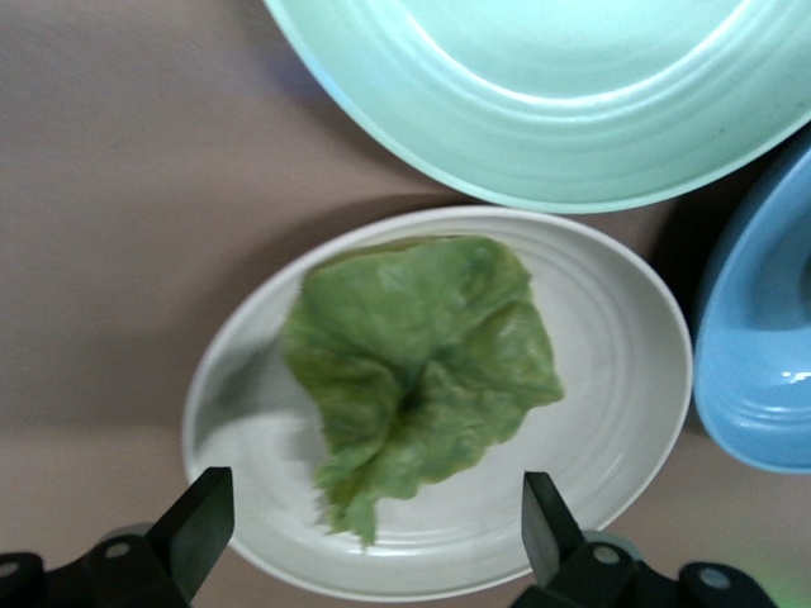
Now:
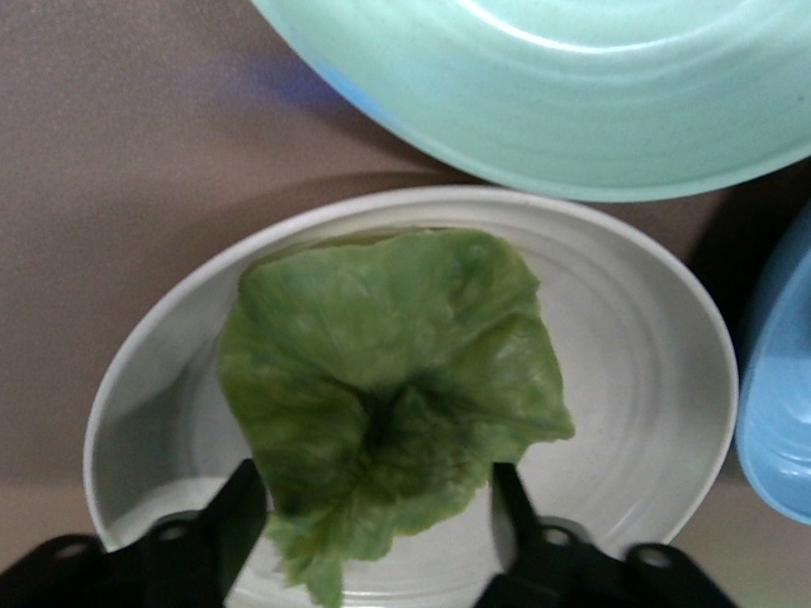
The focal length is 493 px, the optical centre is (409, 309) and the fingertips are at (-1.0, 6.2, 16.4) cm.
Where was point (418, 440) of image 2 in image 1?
[439, 405]
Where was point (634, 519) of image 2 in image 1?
[618, 470]
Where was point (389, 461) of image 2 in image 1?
[416, 421]
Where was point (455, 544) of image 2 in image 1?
[471, 496]
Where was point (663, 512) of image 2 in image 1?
[641, 462]
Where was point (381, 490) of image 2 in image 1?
[410, 444]
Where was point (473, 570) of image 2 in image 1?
[486, 520]
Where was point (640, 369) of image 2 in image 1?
[616, 343]
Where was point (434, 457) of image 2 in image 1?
[452, 419]
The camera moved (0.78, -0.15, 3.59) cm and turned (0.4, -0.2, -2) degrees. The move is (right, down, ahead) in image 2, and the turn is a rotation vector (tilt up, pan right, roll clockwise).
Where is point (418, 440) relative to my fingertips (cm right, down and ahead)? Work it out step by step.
Match in image 1: (439, 405)
Lens distortion: small
Without the rotation = (439, 405) rotated by (-0.4, 0.2, 2) degrees = (437, 410)
Shift in y = 410 − 440 = -30 px
Pixels from centre = 410 − 309 = 101 px
Depth = (focal length × move down − pixels from centre × move ahead) ÷ shift = (493 × (-0.15) − 101 × 3.59) ÷ (-30) = (-73.95 − 362.59) ÷ (-30) = -436.54 ÷ (-30) = 14.6 cm
Right of the camera = (x − centre x) × depth ÷ focal length = (418 − 409) × 14.6 ÷ 493 = 0.3 cm
Down from the camera = (y − centre y) × depth ÷ focal length = (440 − 309) × 14.6 ÷ 493 = 3.9 cm
From the fingertips = (right, down, depth) − fingertips = (0.3, 3.9, 14.6) − (-1.0, 6.2, 16.4) = (1.3, -2.3, -1.8) cm
Is that point where the fingertips would close? no
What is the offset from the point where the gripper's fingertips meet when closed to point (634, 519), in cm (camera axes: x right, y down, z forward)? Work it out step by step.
Match in image 1: (618, 470)
Lens distortion: small
Without the rotation = (618, 470) rotated by (-0.4, 0.2, 2) degrees = (615, 481)
Shift in y = 481 − 519 = -38 px
Pixels from centre = 481 − 309 = 172 px
Depth = (focal length × move down − pixels from centre × move ahead) ÷ shift = (493 × (-0.15) − 172 × 3.59) ÷ (-38) = (-73.95 − 617.48) ÷ (-38) = -691.43 ÷ (-38) = 18.2 cm
Right of the camera ≈ 8.4 cm
Down from the camera ≈ 7.9 cm
From the fingertips = (right, down, depth) − fingertips = (8.4, 7.9, 18.2) − (-1.0, 6.2, 16.4) = (9.4, 1.7, 1.8) cm
Is that point where the fingertips would close? no
